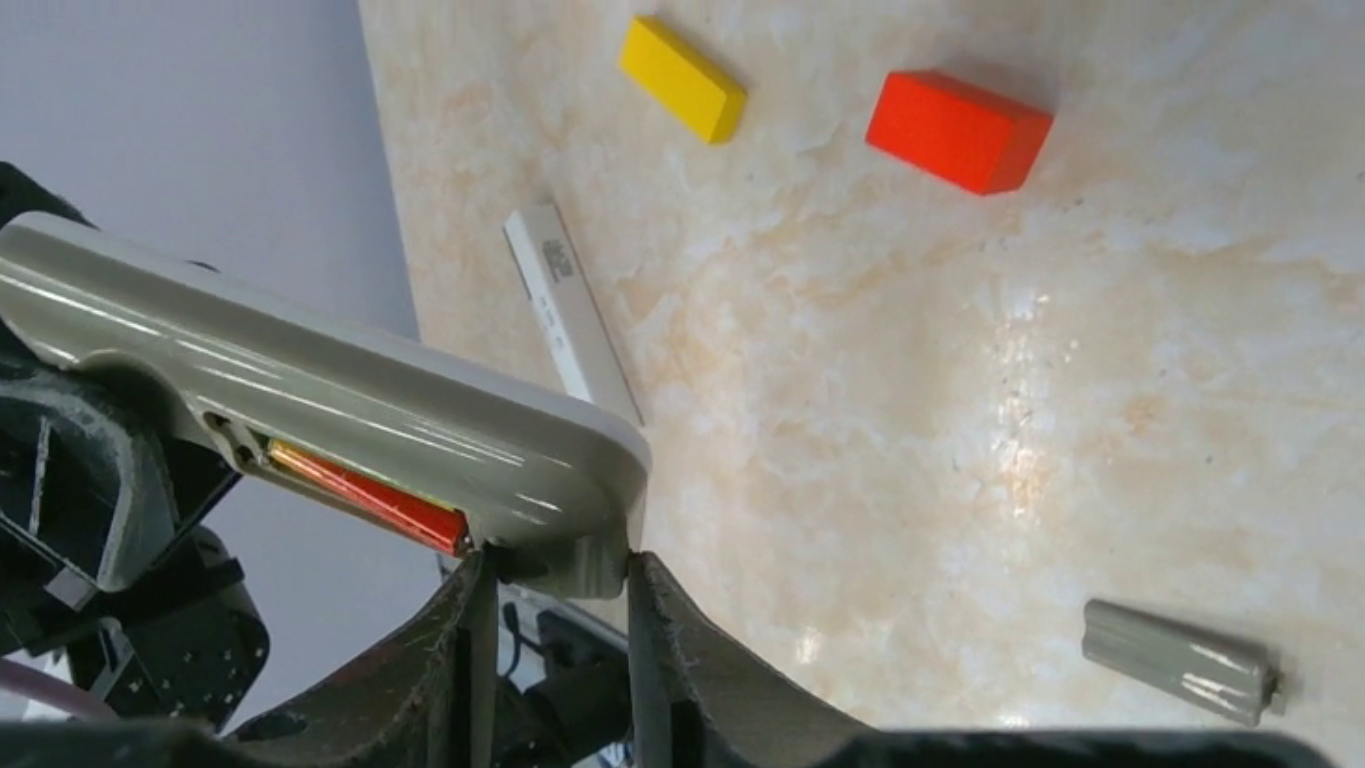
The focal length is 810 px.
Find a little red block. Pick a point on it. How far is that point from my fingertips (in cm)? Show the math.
Where the fingertips would meet: pixel (566, 562), depth ≈ 14.9 cm
Little red block: pixel (945, 125), depth ≈ 26.3 cm
Forward = object depth − fingertip depth = 26.3 − 14.9 = 11.4 cm
Right of the fingertips ≈ 12.2 cm
Down from the fingertips ≈ -12.8 cm
Distance = √(forward² + right² + down²) = √(11.4² + 12.2² + (-12.8)²) = 21.0 cm
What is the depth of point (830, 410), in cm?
36.9
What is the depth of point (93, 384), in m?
0.147
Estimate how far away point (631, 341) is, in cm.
47.6
